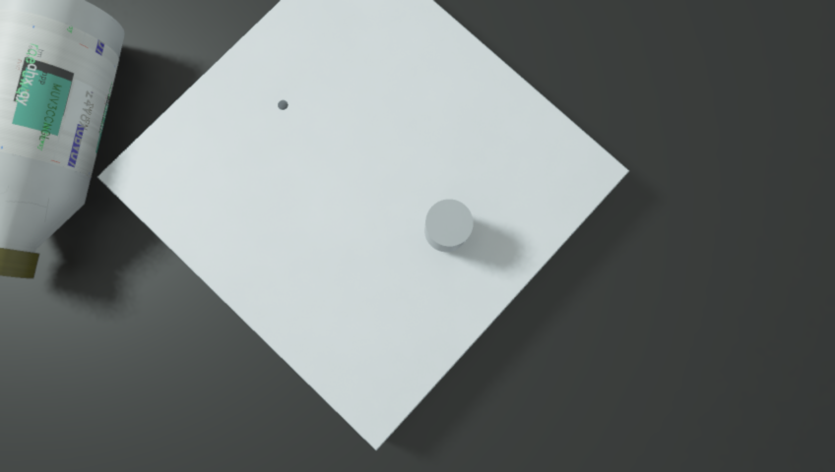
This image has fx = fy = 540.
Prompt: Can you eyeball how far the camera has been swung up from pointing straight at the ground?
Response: 8°

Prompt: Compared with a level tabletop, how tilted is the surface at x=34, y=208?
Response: 62°

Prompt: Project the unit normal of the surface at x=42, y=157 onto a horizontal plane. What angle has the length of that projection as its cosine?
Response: 41°

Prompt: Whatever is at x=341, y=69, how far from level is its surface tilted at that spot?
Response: 0°

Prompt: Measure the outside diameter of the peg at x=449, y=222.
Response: 2 cm

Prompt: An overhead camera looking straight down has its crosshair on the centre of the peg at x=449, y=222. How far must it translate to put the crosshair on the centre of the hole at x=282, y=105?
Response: 11 cm

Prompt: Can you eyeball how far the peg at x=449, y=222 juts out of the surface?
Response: 3 cm

